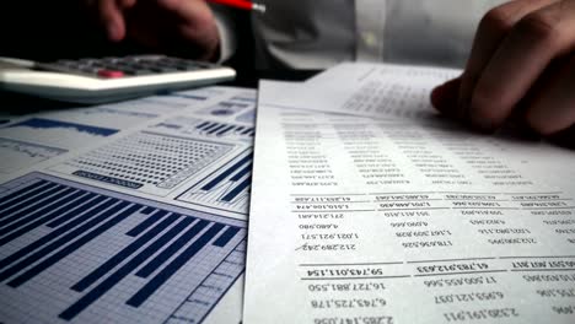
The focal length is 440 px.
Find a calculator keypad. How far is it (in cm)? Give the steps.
Pixel: (124, 66)
Edges: (39, 66), (208, 65)
Span in pixels = √((208 − 39)² + (66 − 65)²) = 169 px
Actual span ≈ 11.0 cm
Distance = focal length × actual span / span in pixels = 440 × 11.0 / 169 = 28.6 cm
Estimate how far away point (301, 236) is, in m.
0.143
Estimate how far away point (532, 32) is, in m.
0.204
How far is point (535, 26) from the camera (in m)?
0.203
